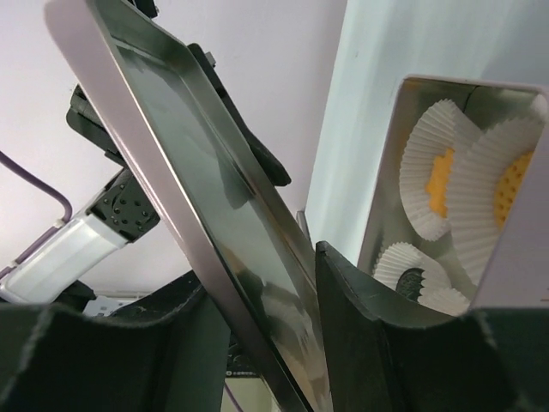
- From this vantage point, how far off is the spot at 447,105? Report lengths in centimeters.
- 18.4cm.
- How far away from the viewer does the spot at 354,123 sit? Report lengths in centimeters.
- 42.7cm.
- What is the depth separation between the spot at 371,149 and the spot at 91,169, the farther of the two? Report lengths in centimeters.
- 27.7cm.
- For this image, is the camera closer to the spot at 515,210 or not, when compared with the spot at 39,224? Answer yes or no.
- Yes.
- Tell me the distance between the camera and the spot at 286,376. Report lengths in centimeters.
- 9.7cm.
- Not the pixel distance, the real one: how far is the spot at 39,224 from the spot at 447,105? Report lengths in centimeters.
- 78.7cm.
